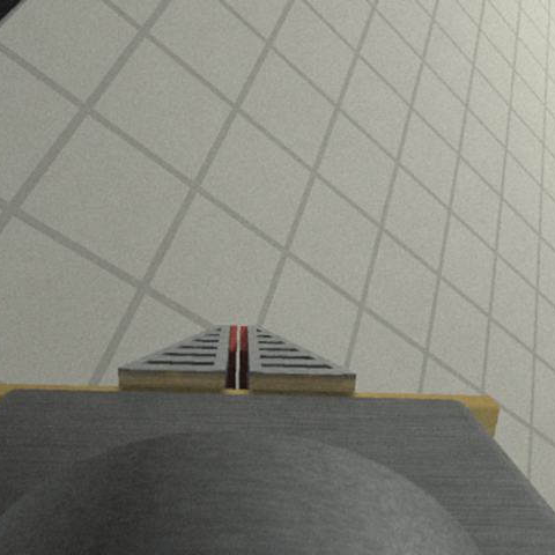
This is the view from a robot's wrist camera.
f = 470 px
What lateral offset do the fingertips have to make up to be aligned with point 44,286? Measure in mm. left: 67 mm
Is the gripper lined up with point 313,193 to within 34 mm? nope
I need to know whether point 20,184 is less than 49 mm from the hand's fingertips. nope
How much farther forward along the gripper's axis is point 313,193 than the fingertips? Measure in mm. 102 mm
Approach-axis distance from fingertips to point 44,286, please. Measure in mm. 8 mm
